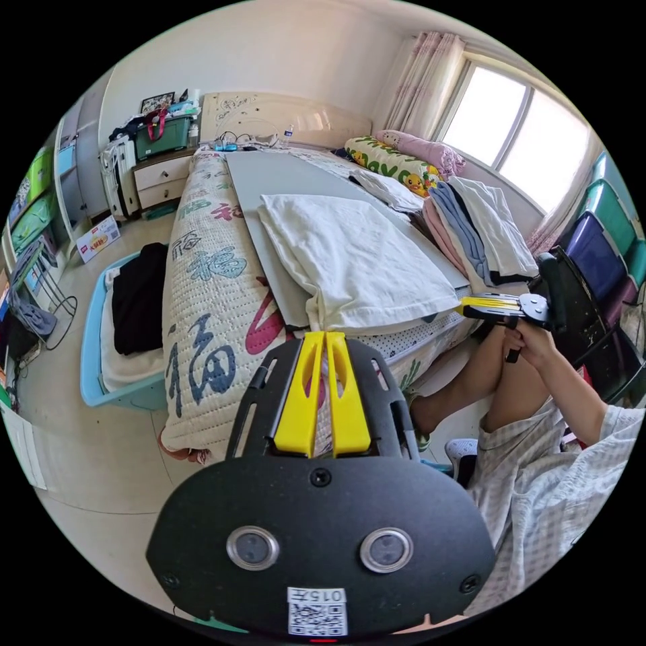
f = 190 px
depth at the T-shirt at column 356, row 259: 255 millimetres
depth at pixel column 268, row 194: 381 millimetres
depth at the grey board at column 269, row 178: 471 millimetres
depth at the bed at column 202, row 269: 214 millimetres
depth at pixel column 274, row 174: 516 millimetres
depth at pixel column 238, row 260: 235 millimetres
